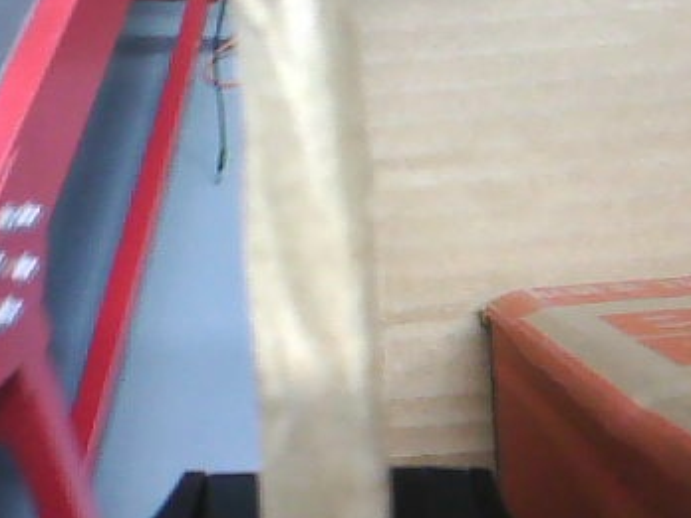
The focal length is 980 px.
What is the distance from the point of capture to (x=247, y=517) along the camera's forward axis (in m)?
0.098

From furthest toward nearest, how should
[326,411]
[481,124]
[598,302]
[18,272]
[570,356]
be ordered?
[18,272]
[481,124]
[598,302]
[570,356]
[326,411]

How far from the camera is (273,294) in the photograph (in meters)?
0.076

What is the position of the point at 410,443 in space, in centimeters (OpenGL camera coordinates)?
(1.7, -4.8, -25.8)

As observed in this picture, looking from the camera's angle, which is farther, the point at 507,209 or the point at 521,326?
the point at 507,209

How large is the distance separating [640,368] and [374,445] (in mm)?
87

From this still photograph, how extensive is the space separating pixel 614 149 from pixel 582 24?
33 millimetres

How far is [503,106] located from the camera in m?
0.251

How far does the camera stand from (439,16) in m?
0.249

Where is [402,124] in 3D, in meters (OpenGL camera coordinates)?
(0.015, 0.035, -0.253)

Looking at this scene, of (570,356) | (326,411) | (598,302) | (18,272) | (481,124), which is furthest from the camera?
(18,272)

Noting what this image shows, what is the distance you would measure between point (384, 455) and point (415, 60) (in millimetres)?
188

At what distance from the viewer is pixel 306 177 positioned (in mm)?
76

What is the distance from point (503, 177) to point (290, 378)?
186 millimetres

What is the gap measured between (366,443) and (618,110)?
7.87 inches

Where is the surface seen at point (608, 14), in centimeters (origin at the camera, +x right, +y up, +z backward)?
(6.6, 6.1, -25.0)

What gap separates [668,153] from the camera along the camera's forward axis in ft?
0.846

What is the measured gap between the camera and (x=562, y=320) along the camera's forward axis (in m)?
0.189

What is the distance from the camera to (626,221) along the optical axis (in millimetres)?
254

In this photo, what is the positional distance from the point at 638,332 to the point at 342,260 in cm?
11.0

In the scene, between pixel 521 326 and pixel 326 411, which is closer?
pixel 326 411

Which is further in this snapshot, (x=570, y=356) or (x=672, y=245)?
(x=672, y=245)

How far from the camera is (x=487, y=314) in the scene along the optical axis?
221 mm
